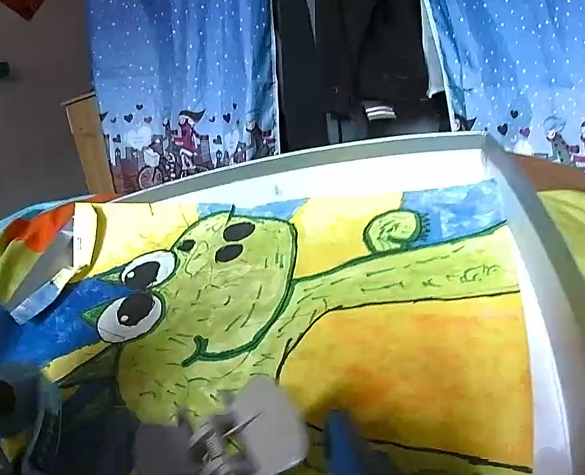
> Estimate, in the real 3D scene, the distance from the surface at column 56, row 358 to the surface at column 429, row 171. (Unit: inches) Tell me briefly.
About 11.0 inches.
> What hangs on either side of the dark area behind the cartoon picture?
Patterned curtains
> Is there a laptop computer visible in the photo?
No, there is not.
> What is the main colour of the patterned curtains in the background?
Blue
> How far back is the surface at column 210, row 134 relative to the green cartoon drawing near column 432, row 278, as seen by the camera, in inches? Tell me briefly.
That's about 33.5 inches.
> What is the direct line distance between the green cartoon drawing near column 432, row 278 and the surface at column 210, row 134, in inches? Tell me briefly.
Straight line: 37.4 inches.
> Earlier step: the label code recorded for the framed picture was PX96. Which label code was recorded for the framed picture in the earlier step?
PX96
